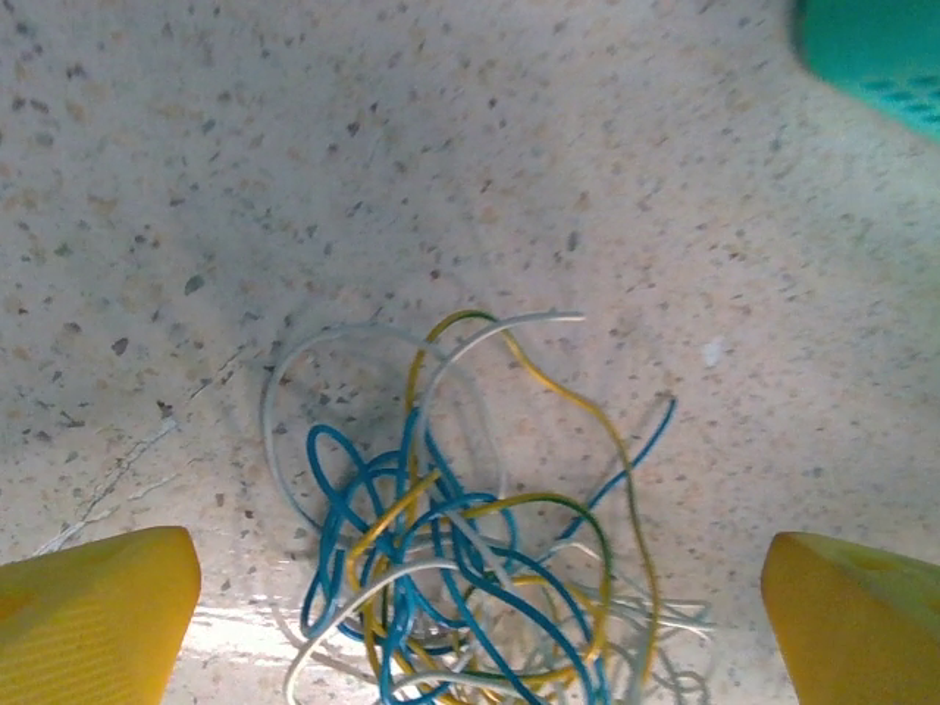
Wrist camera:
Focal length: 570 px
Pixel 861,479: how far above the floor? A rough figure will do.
0 centimetres
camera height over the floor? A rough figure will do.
13 centimetres
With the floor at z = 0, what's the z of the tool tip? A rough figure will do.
5 centimetres
